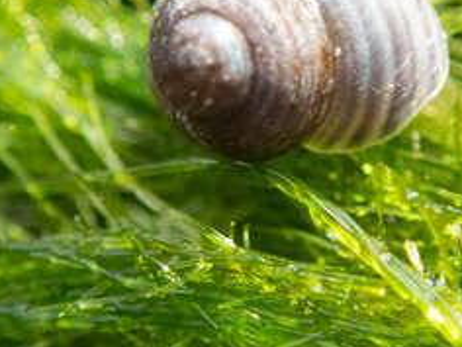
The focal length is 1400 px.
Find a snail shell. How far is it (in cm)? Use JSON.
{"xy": [294, 38], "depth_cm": 6.1}
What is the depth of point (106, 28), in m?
0.076
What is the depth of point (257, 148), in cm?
6.2
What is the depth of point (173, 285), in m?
0.062
